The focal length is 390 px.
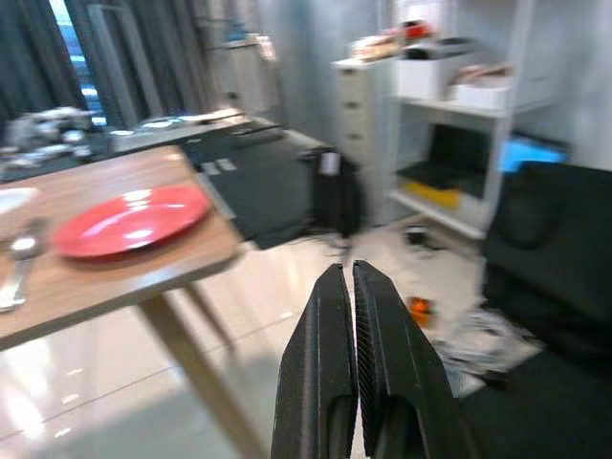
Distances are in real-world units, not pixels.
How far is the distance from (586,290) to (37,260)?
1.04 meters

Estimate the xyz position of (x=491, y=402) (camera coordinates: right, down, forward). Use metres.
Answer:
(0.435, 0.415, 0.904)

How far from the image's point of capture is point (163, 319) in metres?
0.51

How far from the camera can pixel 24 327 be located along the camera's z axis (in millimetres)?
366

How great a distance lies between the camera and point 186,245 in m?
0.46

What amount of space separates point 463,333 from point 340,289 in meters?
1.16

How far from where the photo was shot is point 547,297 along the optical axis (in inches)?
38.36

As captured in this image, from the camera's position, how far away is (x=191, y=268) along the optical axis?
0.42m

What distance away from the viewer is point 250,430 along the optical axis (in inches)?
25.11

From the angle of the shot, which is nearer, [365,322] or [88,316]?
[365,322]

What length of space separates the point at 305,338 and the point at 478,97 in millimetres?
1251

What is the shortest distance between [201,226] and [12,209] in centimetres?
28.0

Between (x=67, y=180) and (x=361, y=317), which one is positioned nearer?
(x=361, y=317)

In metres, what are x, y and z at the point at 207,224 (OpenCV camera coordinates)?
(-0.127, -0.002, 0.499)

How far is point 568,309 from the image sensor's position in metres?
0.93

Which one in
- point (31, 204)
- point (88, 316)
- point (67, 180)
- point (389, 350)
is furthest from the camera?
point (67, 180)

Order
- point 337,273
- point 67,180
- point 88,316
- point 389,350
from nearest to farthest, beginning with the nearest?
point 389,350 < point 337,273 < point 88,316 < point 67,180

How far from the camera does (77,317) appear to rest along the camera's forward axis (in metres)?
0.38

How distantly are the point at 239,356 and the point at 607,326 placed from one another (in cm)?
93.7

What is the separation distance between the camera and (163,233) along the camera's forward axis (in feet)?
1.55

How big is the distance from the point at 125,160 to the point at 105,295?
60.9 cm

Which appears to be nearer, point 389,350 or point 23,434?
point 389,350

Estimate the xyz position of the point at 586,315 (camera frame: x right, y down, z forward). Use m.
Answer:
(0.637, 0.203, 0.872)
